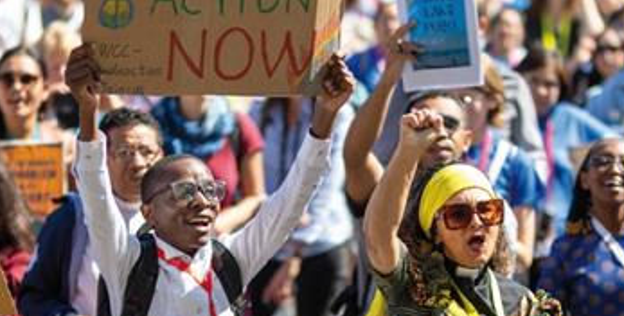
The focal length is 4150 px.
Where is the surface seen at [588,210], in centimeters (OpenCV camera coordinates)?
(93, 18, 1397)

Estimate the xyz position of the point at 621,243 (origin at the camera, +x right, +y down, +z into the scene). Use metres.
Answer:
(1.03, 0.28, 13.81)

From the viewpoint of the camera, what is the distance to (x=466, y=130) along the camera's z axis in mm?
14822

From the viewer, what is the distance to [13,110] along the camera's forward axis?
17.4m

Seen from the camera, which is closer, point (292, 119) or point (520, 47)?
point (292, 119)

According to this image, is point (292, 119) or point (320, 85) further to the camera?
point (292, 119)

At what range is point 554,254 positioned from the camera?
45.5ft

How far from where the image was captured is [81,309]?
1404 cm

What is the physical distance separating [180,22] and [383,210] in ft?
3.66

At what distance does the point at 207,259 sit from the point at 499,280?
3.31ft

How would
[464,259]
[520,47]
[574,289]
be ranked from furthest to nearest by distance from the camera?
1. [520,47]
2. [574,289]
3. [464,259]

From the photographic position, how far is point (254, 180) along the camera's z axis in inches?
701

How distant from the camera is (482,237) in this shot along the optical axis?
11.3 meters

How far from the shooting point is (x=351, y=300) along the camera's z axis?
15211 mm

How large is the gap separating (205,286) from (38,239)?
81.2 inches

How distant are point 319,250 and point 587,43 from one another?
24.6 ft

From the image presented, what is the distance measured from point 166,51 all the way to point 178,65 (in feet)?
0.29

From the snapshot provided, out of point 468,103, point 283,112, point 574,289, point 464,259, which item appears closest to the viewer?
point 464,259

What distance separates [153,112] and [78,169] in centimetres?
576

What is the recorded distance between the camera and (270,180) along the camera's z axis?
64.1 feet

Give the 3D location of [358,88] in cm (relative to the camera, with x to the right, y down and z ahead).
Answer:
(23, -34, 2014)

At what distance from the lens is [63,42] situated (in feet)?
65.5

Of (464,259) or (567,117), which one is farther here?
(567,117)
